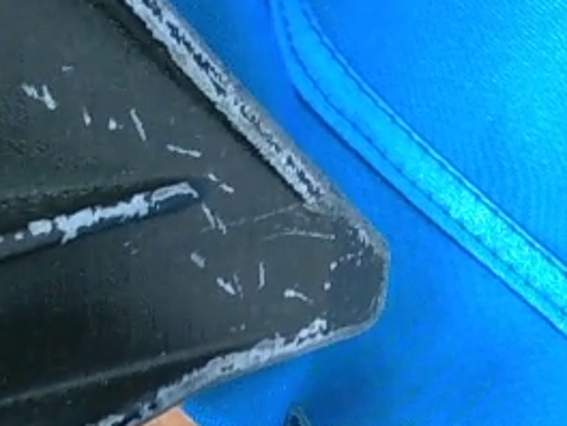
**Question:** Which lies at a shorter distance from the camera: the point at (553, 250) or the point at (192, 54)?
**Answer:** The point at (192, 54), it seems.

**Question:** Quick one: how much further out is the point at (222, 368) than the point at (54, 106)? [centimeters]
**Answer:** It's 2.0 cm farther away.

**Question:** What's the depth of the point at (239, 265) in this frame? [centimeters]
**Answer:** The point at (239, 265) sits about 9.7 cm away.

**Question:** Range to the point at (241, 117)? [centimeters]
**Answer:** I'd say 9.3 cm.

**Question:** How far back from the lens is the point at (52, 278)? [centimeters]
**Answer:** I'd estimate 8.2 cm.

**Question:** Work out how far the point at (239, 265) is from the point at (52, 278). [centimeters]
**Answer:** roughly 2.3 cm

